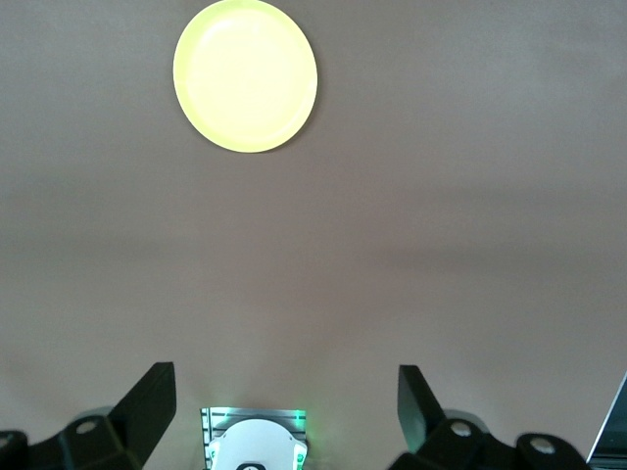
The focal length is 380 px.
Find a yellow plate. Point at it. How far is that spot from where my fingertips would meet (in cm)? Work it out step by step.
Where the fingertips would meet: at (291, 374), depth ≈ 16.4 cm
Yellow plate: at (245, 63), depth ≈ 49.6 cm
Forward = object depth − fingertip depth = 49.6 − 16.4 = 33.2 cm
Right of the fingertips ≈ -8.2 cm
Down from the fingertips ≈ -28.8 cm
Total distance = √(forward² + right² + down²) = √(33.2² + (-8.2)² + (-28.8)²) = 44.7 cm
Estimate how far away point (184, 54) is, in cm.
48.7
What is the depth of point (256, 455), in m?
0.64
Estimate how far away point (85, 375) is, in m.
0.67
